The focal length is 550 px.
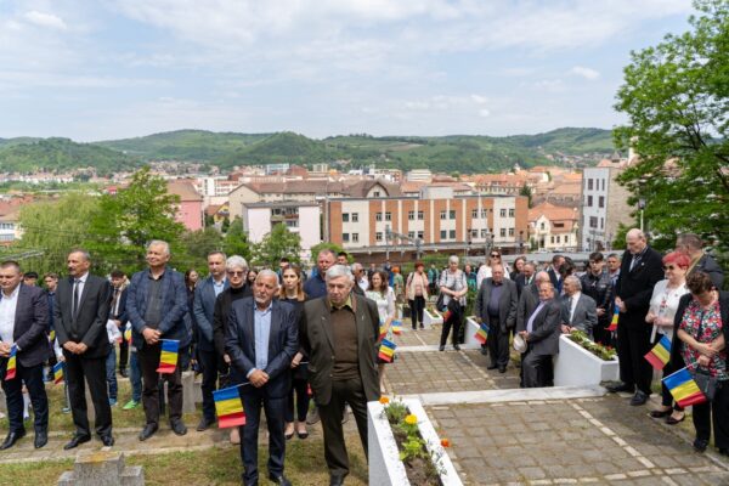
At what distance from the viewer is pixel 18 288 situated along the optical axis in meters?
5.79

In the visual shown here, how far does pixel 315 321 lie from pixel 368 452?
119 cm

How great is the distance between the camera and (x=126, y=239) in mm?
40062

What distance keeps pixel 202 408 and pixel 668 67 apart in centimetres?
1852

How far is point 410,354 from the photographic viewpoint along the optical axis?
407 inches

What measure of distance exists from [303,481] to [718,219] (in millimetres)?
17768

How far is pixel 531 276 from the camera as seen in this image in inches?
393

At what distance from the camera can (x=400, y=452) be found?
4027mm

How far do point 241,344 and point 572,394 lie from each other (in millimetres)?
3767

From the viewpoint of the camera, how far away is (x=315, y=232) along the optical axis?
76.0 metres

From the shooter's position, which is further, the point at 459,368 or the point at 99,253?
the point at 99,253

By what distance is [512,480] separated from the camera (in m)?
4.32

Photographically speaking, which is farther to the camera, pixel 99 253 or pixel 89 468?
pixel 99 253

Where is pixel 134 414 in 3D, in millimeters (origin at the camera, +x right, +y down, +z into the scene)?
(-2831, 2114, 6742)

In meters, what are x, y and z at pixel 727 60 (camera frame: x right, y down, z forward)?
(11.08, -5.59, 16.75)

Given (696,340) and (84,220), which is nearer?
(696,340)

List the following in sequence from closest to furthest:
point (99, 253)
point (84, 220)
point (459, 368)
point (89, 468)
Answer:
point (89, 468), point (459, 368), point (99, 253), point (84, 220)

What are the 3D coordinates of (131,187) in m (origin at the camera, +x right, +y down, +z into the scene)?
(-16.64, -3.95, 39.22)

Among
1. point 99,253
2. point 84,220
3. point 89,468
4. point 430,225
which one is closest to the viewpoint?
point 89,468

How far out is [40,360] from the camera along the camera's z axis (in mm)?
5758

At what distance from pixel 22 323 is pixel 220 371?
6.85 ft

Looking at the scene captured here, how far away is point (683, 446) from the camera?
15.9 ft

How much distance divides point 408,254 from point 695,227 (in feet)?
164
